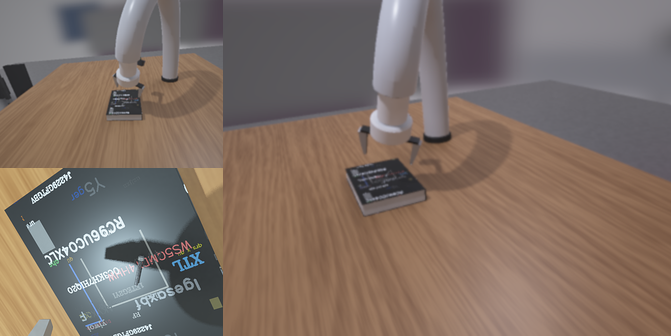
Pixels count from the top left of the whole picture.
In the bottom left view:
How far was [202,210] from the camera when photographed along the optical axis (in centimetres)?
14.9

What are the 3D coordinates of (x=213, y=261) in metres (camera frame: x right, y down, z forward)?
(0.070, 0.006, 0.131)

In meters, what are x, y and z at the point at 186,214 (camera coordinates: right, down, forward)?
(0.050, -0.025, 0.128)

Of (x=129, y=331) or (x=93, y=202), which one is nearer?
(x=93, y=202)

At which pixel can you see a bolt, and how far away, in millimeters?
[138,269], 146 millimeters

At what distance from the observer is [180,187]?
124 millimetres

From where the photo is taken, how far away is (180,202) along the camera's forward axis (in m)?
0.13

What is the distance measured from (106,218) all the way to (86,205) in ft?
0.06

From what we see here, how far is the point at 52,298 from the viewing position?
0.22 meters

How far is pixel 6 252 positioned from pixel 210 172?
21.0 cm

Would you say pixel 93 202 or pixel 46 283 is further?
pixel 46 283

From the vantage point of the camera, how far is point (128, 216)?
0.14 meters

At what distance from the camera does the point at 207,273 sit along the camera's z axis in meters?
0.13

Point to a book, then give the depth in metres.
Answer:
(105, 245), 0.152 metres

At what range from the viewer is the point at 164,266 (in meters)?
0.14

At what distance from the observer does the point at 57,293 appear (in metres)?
0.18

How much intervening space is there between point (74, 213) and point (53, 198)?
0.02 meters

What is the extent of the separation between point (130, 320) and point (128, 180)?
0.362 feet
